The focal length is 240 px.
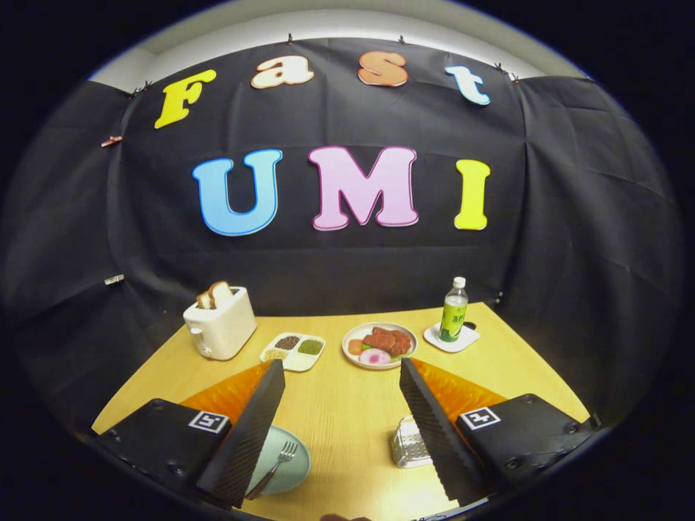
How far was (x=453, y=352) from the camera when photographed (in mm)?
553

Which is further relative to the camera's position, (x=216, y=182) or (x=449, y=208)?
(x=449, y=208)

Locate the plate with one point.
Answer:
[294,466]

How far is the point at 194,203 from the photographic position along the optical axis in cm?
72.3

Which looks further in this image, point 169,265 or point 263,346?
point 169,265

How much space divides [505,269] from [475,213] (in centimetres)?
34.6

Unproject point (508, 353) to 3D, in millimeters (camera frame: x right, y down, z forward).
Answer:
(461, 296, 510)

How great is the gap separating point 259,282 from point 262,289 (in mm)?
31

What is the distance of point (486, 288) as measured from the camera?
3.022 ft

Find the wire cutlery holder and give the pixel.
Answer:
(407, 442)

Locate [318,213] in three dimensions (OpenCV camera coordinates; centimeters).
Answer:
(-9.7, -18.2, 77.5)

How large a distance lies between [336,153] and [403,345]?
70.2cm

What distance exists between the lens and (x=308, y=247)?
80.9 cm

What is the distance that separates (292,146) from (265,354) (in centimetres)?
74.9

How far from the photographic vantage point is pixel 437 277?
879mm

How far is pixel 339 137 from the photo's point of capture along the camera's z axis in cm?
69.8

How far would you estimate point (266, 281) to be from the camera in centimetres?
83.5

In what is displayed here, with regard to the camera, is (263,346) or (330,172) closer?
(263,346)

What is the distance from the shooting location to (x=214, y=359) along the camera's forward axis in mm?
559
